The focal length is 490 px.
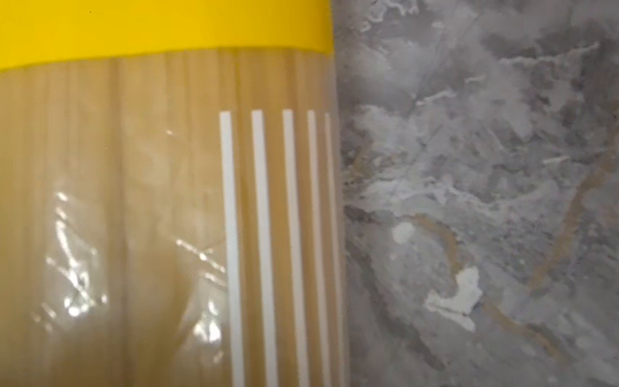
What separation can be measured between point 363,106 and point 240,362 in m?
0.06

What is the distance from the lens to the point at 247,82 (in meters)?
0.08

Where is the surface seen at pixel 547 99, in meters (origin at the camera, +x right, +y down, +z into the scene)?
(0.053, -0.022, 0.131)

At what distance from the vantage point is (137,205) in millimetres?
78

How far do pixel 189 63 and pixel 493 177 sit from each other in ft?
0.26

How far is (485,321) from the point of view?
0.425 feet

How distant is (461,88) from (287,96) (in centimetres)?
5.5

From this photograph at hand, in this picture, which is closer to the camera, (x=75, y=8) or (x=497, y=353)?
(x=75, y=8)

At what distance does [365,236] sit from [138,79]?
0.07 metres

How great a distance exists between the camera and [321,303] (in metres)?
0.09

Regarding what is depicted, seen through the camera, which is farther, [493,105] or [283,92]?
[493,105]

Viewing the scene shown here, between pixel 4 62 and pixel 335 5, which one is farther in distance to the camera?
pixel 335 5

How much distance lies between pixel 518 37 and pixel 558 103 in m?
0.02

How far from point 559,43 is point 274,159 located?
0.08 meters

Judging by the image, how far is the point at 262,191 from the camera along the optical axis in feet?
0.28

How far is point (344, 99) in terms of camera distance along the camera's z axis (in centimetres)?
12.1

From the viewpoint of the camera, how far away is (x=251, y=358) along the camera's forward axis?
85 mm

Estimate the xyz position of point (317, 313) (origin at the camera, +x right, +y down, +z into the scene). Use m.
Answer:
(0.000, 0.020, 0.093)

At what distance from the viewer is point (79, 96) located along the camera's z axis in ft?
0.25

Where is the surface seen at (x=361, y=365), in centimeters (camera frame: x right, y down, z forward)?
(1.0, 3.7, 12.4)

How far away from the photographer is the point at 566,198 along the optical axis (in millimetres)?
133
